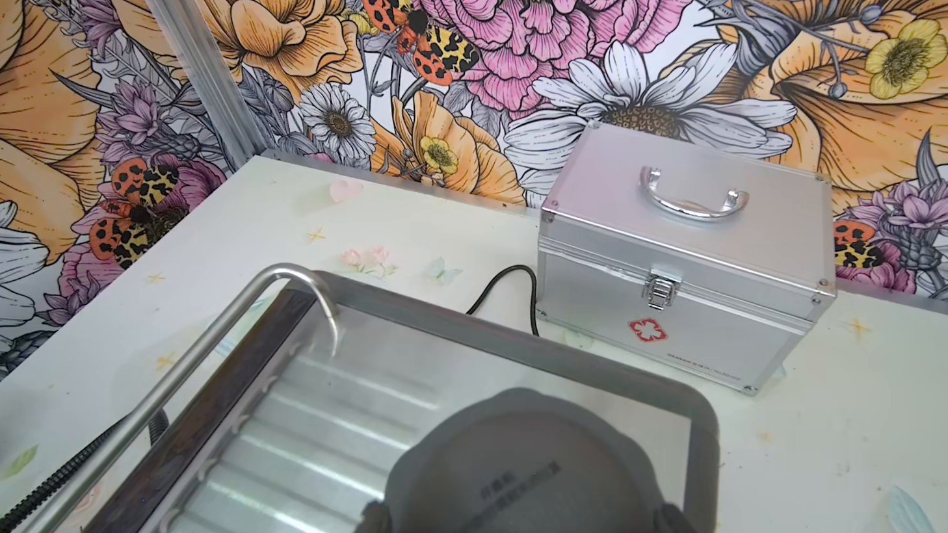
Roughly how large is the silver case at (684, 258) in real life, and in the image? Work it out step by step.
Physical size ≈ 25.5 cm
Edges: (541, 221), (834, 297)
Size in the image = √((834 − 541)² + (297 − 221)²) = 303 px
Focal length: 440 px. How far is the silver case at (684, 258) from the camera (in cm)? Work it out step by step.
Depth = focal length × physical size / size in the image = 440 × 25.5 / 303 = 37.0 cm
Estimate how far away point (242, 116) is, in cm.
70.4
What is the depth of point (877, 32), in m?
0.41
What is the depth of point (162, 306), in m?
0.54
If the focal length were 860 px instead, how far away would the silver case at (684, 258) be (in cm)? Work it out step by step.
Depth = focal length × physical size / size in the image = 860 × 25.5 / 303 = 72.4 cm
